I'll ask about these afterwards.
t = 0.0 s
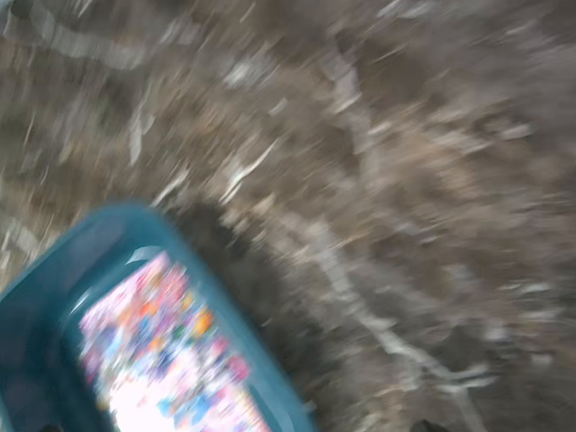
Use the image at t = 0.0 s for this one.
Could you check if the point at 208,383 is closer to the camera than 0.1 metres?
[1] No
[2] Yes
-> 1
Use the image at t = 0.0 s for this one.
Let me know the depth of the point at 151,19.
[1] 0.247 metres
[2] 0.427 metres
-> 2
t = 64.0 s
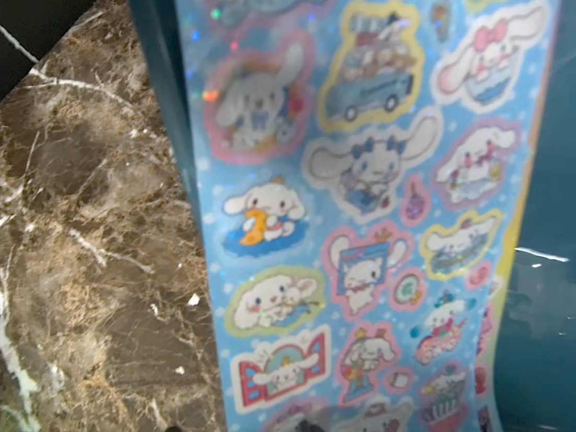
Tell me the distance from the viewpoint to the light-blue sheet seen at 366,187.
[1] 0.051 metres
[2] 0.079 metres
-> 2
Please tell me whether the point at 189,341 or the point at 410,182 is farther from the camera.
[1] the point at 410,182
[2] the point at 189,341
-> 2
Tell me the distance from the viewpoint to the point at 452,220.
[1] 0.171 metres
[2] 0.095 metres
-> 2
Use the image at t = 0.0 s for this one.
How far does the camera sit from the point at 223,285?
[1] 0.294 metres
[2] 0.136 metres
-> 1
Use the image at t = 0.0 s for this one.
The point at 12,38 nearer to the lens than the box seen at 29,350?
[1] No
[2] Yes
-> 1
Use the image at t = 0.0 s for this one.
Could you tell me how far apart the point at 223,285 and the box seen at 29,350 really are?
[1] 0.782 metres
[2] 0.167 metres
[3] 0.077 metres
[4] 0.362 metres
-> 2
